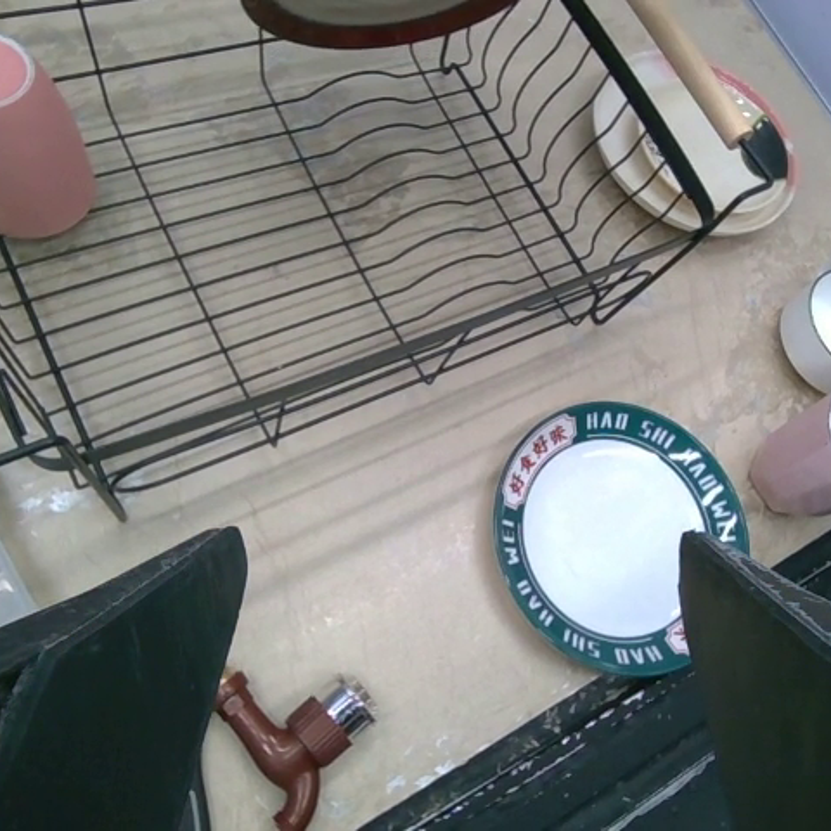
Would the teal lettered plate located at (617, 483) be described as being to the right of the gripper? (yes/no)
Yes.
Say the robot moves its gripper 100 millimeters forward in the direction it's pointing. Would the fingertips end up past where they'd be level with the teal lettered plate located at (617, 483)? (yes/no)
No.
